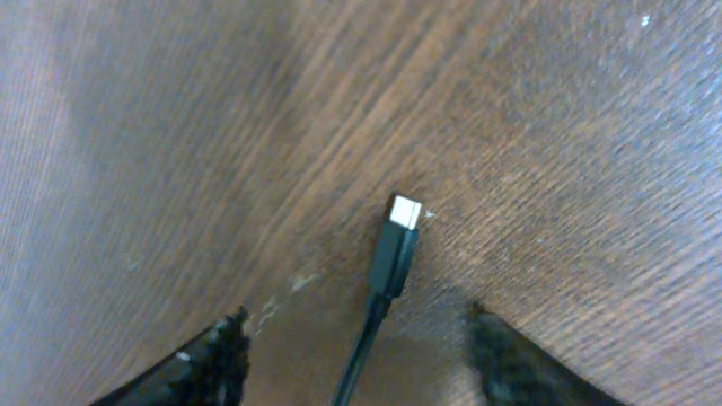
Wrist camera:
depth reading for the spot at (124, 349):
0.165 m
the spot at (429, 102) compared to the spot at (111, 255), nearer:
the spot at (429, 102)
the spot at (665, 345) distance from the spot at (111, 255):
0.188 m
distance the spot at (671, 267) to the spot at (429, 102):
0.067 m
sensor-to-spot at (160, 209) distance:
0.135 m
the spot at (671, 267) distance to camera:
0.082 m
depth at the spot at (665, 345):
0.086 m
